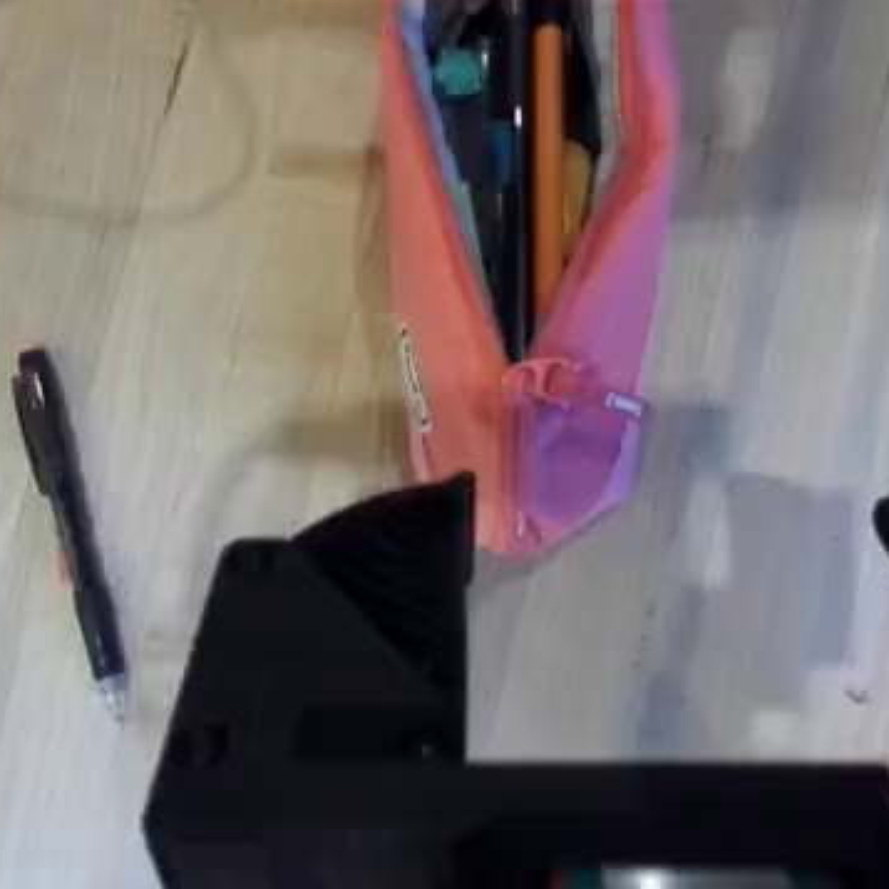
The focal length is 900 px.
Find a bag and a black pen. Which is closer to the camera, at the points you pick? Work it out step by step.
Bag: pixel (527, 420), depth ≈ 25.7 cm
Black pen: pixel (38, 391), depth ≈ 34.3 cm
Compare the depths: 25.7 < 34.3
Closer: bag
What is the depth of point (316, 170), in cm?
35.6
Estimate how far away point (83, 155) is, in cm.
35.8
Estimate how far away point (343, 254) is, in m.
0.354
